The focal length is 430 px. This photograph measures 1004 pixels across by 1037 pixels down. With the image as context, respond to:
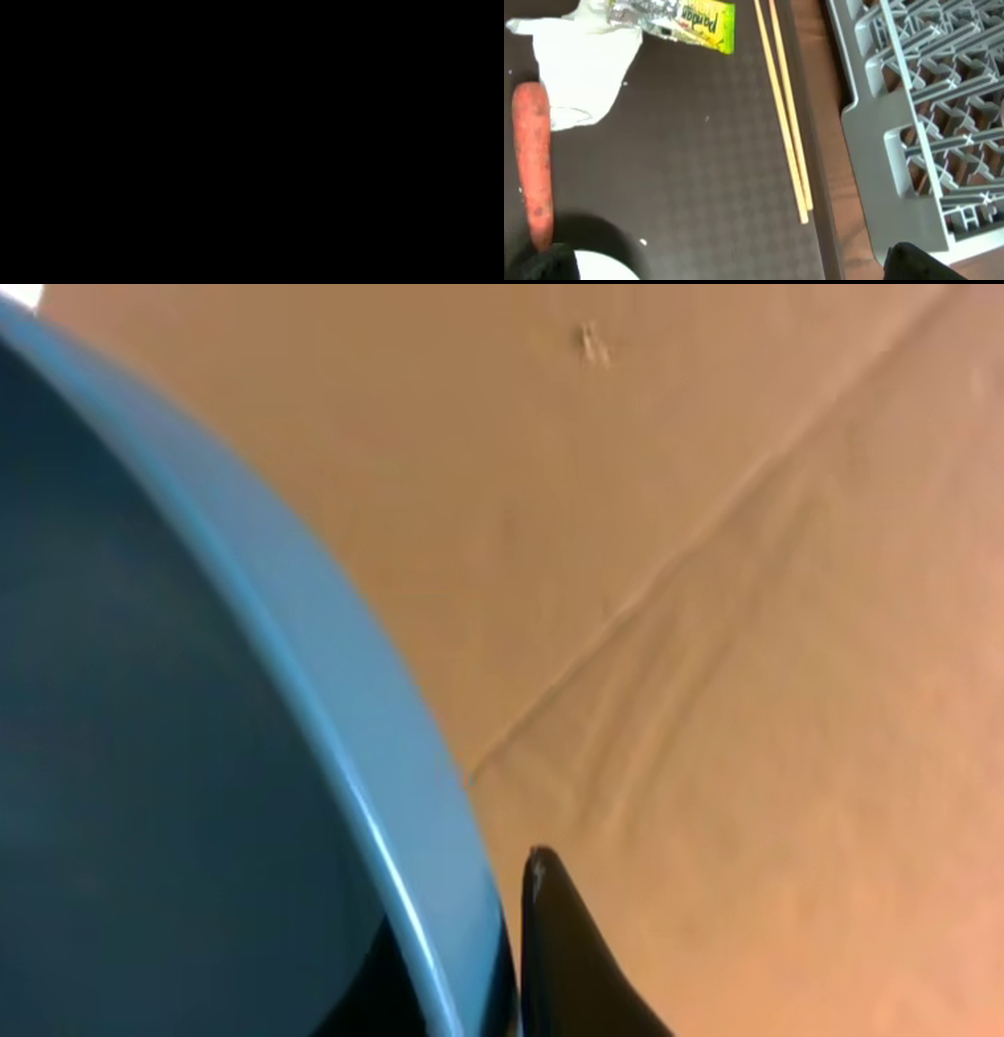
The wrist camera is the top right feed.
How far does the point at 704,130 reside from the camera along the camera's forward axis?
405 mm

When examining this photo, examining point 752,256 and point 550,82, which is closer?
point 550,82

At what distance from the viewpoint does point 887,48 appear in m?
0.396

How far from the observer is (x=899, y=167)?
403 mm

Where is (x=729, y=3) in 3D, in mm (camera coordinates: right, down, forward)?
(-26, -142, 437)

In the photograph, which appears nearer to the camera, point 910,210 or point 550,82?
point 550,82

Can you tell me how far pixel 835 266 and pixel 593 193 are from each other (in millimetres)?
231

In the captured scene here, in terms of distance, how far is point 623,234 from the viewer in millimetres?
365

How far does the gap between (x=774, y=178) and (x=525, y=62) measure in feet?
0.816

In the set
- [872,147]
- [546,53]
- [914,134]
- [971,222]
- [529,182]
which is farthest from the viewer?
[971,222]

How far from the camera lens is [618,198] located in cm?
36.8

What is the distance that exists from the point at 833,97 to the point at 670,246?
22.8 cm

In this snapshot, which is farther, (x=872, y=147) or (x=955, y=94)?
(x=955, y=94)

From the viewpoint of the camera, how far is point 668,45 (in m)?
0.407

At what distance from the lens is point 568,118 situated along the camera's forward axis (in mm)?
358

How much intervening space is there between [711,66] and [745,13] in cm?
7.2

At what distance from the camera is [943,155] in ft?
1.550

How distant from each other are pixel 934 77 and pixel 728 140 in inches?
10.48

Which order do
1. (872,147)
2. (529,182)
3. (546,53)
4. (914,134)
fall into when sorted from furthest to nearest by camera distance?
(872,147)
(914,134)
(546,53)
(529,182)

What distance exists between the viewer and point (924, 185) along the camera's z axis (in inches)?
15.02

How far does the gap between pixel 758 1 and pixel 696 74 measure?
4.29 inches

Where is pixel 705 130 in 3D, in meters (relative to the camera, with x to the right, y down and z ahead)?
(-0.046, -0.010, 0.405)

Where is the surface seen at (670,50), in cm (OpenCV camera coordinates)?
(-8.1, -8.6, 40.7)
